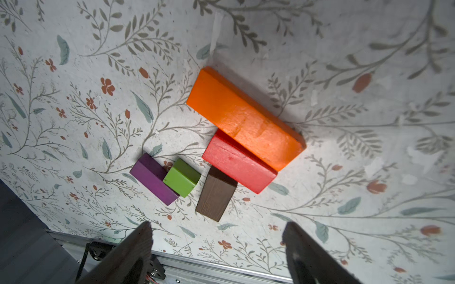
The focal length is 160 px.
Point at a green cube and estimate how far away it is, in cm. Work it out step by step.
Location: (182, 177)
Edges: (170, 169), (194, 187)
Size in pixels = √((194 − 170)² + (187 − 169)²) = 30 px
Real size ≈ 3.0 cm
Depth = focal length × real size ÷ size in pixels = 160 × 3.0 ÷ 30 = 16.0 cm
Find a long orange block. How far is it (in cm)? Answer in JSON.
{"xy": [246, 118], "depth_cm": 11.4}
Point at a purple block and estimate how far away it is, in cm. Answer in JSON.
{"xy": [152, 178], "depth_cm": 17.7}
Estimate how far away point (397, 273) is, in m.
0.16
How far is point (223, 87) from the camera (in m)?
0.11
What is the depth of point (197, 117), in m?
0.14
